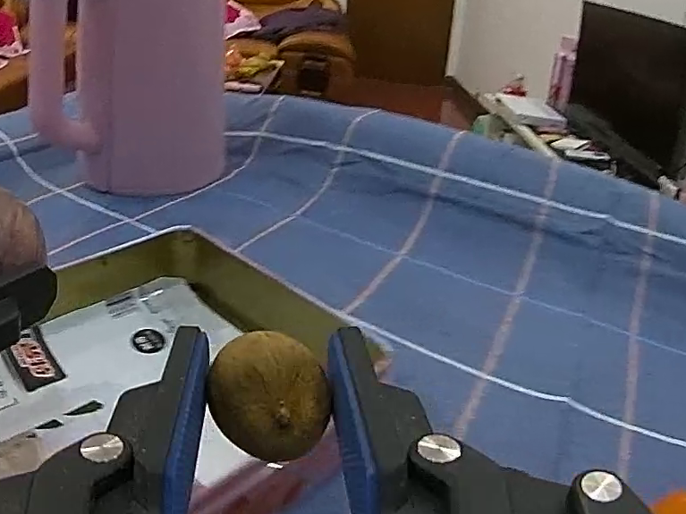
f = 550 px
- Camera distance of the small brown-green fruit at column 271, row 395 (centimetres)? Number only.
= 10
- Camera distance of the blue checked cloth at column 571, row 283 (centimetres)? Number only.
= 34
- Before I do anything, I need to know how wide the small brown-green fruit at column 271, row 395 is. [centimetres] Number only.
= 3
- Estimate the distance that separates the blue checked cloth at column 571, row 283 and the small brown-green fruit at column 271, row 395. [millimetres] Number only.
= 317
